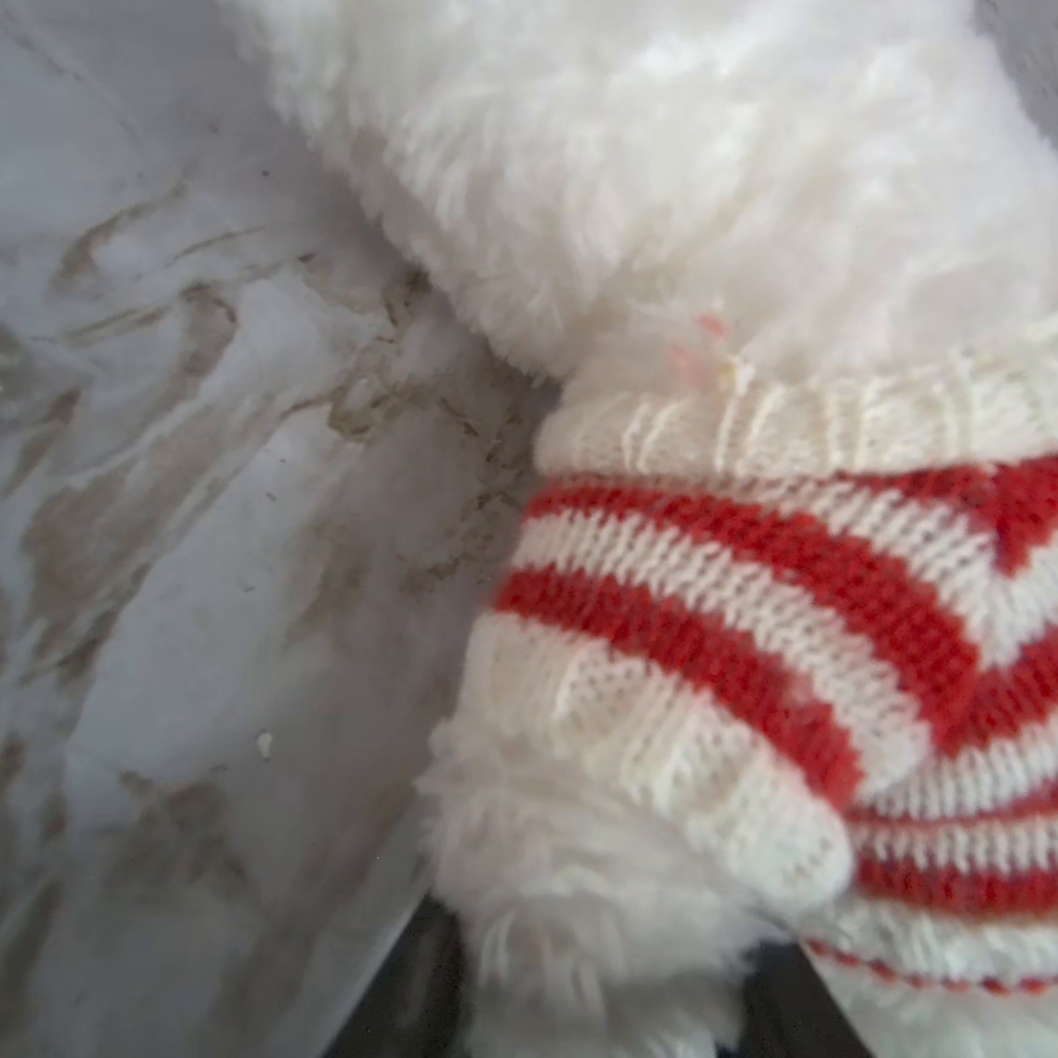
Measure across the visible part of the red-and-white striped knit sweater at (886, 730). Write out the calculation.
Real span ≈ 6.3 cm
Edges: (827, 472), (945, 987)
Apparent span = sqrt((945 - 827)^2 + (987 - 472)^2) = 528 px
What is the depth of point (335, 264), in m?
0.139
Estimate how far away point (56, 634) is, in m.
0.101
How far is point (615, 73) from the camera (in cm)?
7.2
